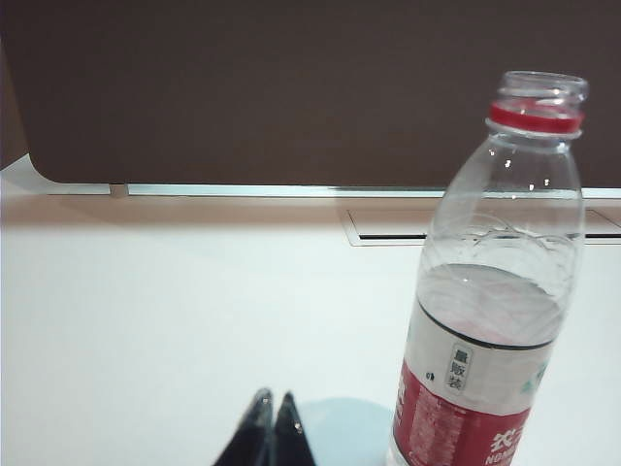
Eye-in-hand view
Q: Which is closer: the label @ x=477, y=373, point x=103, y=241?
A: the label @ x=477, y=373
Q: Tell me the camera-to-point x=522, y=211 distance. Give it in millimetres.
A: approx. 168 mm
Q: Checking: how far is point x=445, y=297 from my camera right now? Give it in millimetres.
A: approx. 185 mm
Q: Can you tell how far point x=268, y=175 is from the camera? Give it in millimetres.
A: approx. 633 mm
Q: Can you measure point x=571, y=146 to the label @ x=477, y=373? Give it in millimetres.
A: approx. 588 mm
